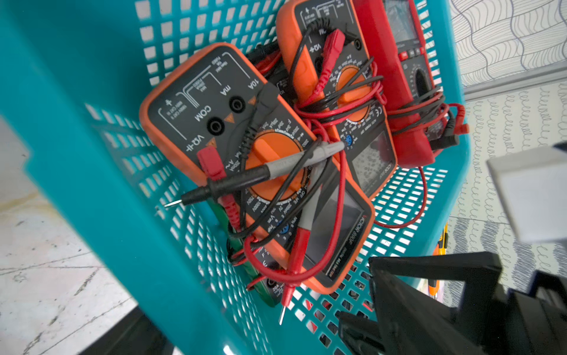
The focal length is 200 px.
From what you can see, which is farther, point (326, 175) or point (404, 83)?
point (404, 83)

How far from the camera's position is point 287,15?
0.140 metres

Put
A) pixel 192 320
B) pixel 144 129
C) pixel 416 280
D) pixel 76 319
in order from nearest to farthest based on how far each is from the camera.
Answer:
pixel 192 320, pixel 144 129, pixel 76 319, pixel 416 280

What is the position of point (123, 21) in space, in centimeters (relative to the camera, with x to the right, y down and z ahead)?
(-6.8, -6.2, 8.7)

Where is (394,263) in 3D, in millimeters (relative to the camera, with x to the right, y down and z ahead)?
(92, 67, 158)

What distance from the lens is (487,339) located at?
0.129 meters

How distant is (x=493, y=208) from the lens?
0.514 m

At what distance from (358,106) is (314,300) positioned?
16.6 cm

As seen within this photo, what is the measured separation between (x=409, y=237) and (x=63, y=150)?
253mm

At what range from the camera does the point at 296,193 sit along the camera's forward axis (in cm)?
13.3

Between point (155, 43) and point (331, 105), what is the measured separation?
0.395 feet

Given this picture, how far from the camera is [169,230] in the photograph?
3.03 inches

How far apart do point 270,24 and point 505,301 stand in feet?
0.799

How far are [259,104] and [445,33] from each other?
25.7 centimetres

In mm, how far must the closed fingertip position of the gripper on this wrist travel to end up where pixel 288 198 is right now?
51

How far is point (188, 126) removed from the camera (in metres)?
0.113

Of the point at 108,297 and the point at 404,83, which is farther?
the point at 404,83

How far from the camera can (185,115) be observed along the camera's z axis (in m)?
0.112

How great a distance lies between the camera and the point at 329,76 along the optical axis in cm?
14.6

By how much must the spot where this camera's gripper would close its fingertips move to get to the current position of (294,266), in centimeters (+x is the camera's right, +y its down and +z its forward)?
(0.9, 0.5, 3.1)

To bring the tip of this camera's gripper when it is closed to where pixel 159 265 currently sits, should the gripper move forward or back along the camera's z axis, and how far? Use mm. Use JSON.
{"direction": "back", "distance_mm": 28}

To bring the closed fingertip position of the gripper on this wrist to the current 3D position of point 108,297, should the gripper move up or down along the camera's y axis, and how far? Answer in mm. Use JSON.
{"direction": "down", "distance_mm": 32}

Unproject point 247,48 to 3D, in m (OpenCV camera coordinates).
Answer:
(-0.028, -0.099, 0.171)

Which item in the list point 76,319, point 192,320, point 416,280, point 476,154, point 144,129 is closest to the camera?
point 192,320

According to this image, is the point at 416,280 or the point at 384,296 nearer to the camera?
the point at 384,296

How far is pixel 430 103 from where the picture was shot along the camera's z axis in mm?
198

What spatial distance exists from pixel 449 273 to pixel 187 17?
8.73 inches
